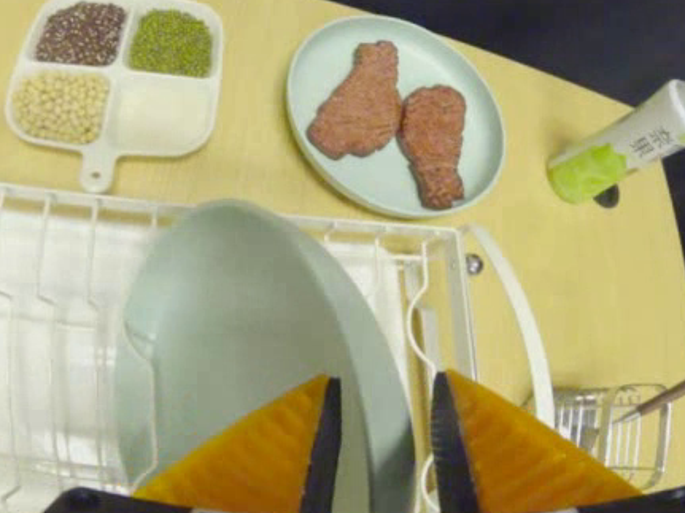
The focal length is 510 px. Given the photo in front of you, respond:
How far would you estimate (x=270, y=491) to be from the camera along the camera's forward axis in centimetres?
9.5

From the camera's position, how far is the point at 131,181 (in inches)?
13.56

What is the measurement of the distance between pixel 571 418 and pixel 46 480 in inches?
15.41

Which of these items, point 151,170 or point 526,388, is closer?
point 151,170

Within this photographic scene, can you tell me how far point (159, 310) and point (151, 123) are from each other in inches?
7.08

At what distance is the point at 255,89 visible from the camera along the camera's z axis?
1.353 ft

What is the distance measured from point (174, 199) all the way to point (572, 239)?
1.239 feet

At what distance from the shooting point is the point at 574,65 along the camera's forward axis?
660 millimetres

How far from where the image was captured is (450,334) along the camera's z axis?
399mm

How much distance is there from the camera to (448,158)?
1.396ft

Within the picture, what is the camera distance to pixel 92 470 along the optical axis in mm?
265

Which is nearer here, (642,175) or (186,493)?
(186,493)

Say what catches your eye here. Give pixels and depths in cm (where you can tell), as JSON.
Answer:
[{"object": "pale green plate", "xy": [240, 343]}, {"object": "bench", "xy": [598, 264], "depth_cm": 48.4}]

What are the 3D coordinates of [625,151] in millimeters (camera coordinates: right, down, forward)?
(252, -100, 398)

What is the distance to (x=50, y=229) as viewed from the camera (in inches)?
11.97

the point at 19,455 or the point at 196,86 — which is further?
the point at 196,86

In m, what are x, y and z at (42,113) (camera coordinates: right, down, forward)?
(-0.230, -0.112, 0.323)

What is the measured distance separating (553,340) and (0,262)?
1.455 feet
